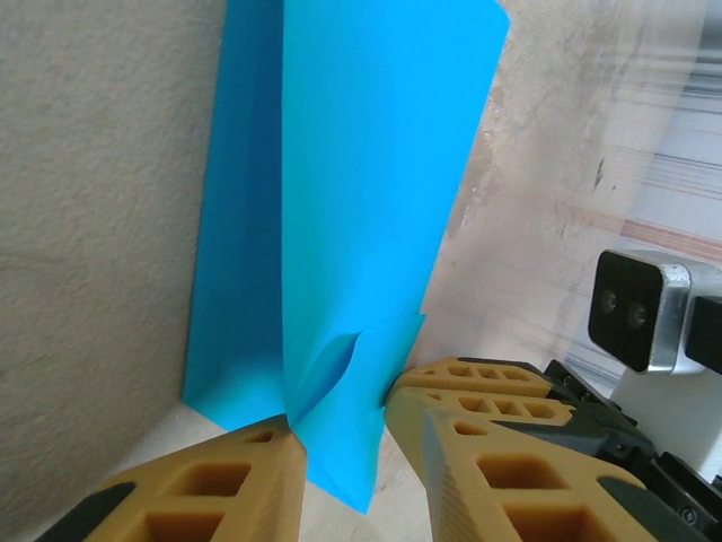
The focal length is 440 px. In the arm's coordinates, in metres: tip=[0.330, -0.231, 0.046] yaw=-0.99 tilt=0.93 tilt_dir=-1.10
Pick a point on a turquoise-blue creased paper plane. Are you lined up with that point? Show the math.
Turquoise-blue creased paper plane: pixel (387, 78)
Spot straight below the gripper: (283, 380)
Gap right in the image ≈ 0.042 m
Gap up in the image ≈ 0.064 m
Image right, in the arm's axes = (cos(yaw), sin(yaw)) = (cos(-0.99), sin(-0.99)) = (0.549, -0.836)
Image up, in the arm's axes = (-sin(yaw), cos(yaw)) = (0.836, 0.549)
Move = gap right × image right + gap up × image up = 0.042 × (0.549, -0.836) + 0.064 × (0.836, 0.549) = (0.077, 0.000) m
Target = tip + move = (0.330, -0.231) + (0.077, 0.000) = (0.407, -0.231) m
Distance to move = √(0.077² + 0.000²) = 0.077 m
Lined up (within 0.02 m)? 0.077 ≥ 0.02, so no
